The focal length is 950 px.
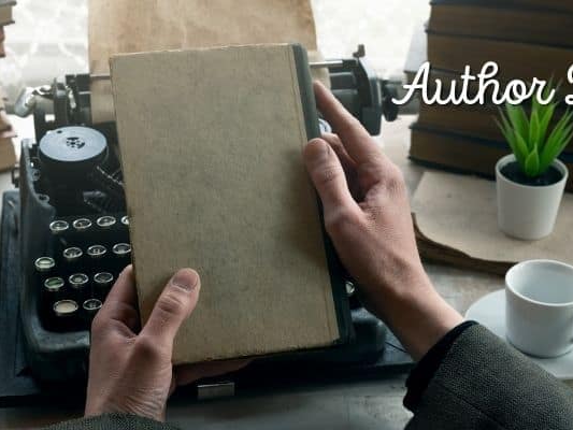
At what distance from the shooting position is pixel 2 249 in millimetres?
1137

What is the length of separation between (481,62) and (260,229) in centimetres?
56

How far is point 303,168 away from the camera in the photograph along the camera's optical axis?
83 centimetres

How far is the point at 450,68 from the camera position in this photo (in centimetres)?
127

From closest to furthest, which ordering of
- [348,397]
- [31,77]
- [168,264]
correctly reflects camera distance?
[168,264] < [348,397] < [31,77]

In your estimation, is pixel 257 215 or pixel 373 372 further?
pixel 373 372

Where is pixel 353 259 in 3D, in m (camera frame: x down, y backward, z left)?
(0.04, -0.83, -0.06)

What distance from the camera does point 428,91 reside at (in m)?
1.29

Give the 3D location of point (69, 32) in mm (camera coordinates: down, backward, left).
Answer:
(-294, -1523, 350)

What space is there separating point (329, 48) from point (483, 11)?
15.0 inches

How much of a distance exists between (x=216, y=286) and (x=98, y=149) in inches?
12.4

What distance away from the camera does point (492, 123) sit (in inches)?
50.4

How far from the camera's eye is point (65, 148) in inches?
41.1

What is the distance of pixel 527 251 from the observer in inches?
45.4

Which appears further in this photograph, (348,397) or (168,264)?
(348,397)

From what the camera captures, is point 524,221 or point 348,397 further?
point 524,221

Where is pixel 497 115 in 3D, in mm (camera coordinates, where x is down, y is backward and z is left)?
(-131, -1274, -278)

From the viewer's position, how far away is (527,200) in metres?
1.14

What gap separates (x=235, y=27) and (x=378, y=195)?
1.08 feet

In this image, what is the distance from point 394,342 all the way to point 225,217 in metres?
0.27

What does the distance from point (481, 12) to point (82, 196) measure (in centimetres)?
56

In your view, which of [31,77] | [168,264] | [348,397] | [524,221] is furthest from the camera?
[31,77]

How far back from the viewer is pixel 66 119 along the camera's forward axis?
1.09 metres
